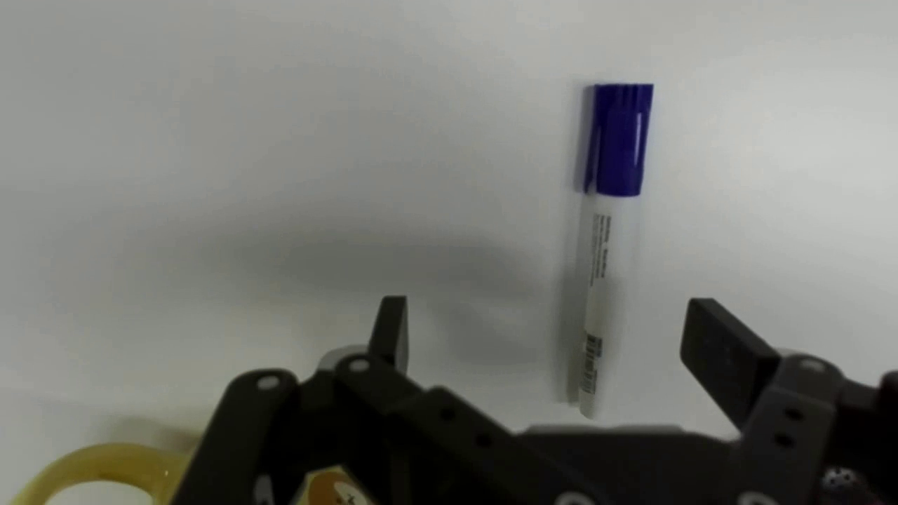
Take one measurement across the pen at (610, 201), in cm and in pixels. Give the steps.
True size ≈ 13.3 cm
Endpoints: (588, 417), (623, 84)
Size in the image = √((623 − 588)² + (417 − 84)²) = 335 px
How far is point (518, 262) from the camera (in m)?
0.196
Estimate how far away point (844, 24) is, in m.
0.186
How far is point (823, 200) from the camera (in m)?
0.208
